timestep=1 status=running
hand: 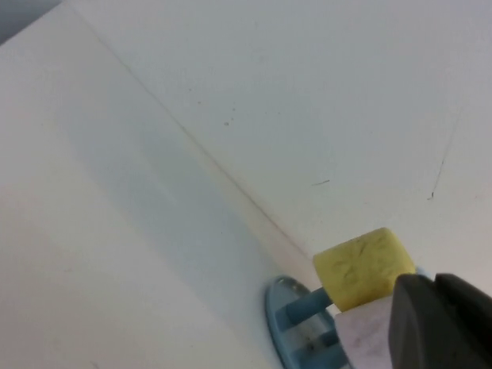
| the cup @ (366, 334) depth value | 0.453 m |
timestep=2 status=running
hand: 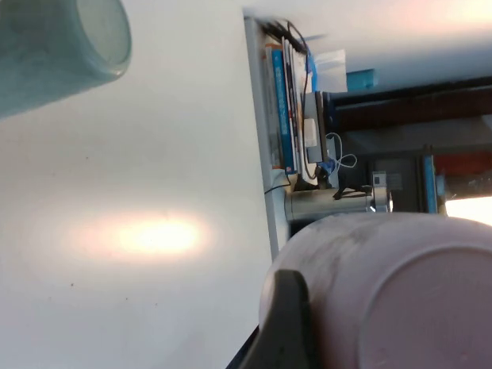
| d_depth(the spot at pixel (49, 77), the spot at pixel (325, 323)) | 0.126 m |
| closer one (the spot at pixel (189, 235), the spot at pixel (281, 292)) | the spot at pixel (281, 292) |
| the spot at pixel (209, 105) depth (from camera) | 0.482 m |
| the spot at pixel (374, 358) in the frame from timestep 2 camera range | 0.097 m |
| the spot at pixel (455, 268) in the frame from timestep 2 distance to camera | 0.102 m |
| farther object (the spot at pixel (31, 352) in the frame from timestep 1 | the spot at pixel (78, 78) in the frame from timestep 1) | the spot at pixel (78, 78) in the frame from timestep 1 |
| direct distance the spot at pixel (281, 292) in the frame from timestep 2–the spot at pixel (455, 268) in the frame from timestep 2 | 0.037 m |
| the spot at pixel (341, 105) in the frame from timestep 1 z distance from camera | 0.594 m |
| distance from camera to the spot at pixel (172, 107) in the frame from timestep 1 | 0.604 m |
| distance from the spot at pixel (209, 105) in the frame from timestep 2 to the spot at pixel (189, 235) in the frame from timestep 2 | 0.142 m |
